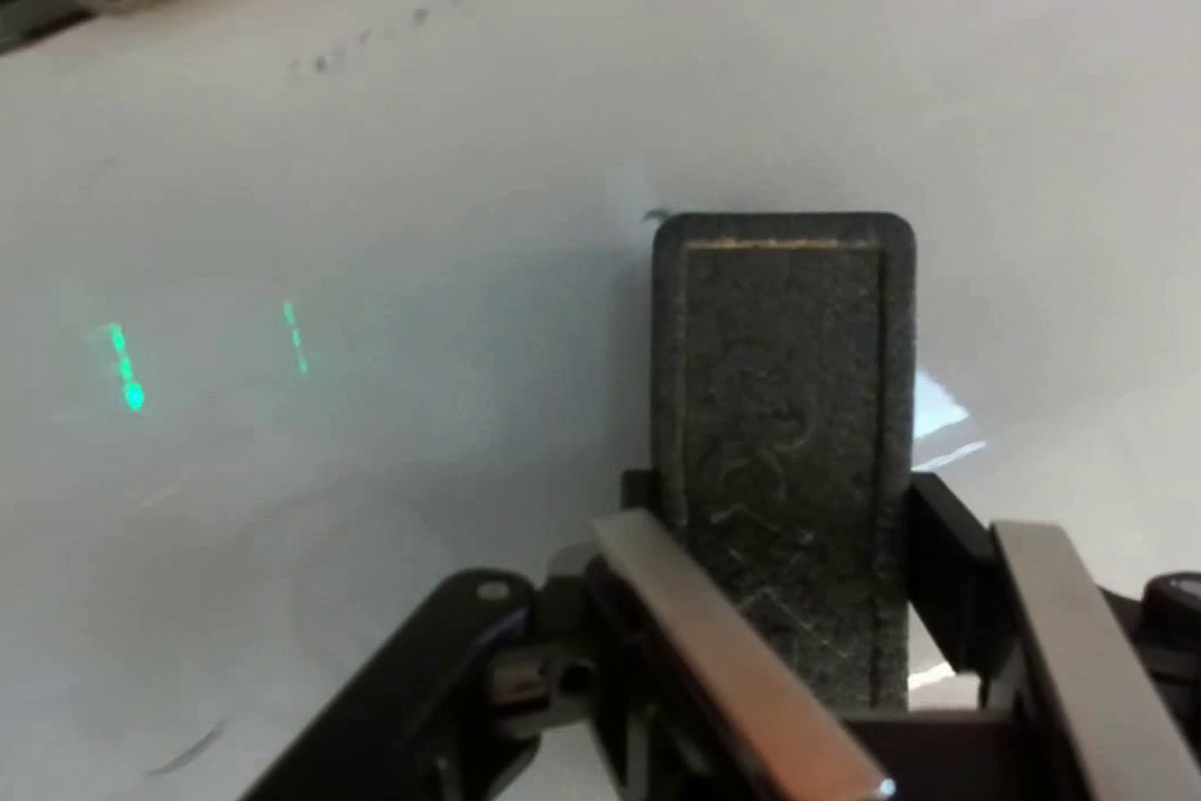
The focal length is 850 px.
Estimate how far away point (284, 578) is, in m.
0.208
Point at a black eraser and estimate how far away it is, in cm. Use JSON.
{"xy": [783, 353], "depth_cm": 15.7}
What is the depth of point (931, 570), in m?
0.152
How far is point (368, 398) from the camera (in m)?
0.206
